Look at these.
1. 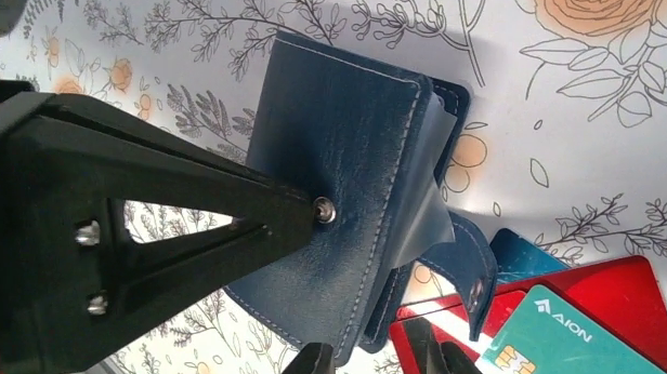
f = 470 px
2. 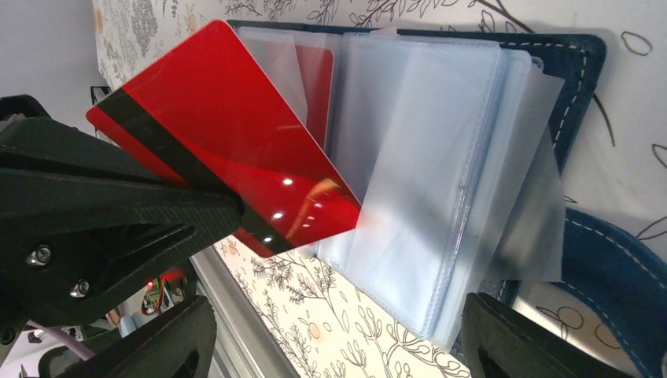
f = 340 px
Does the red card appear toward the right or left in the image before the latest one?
right

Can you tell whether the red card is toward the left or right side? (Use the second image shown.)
left

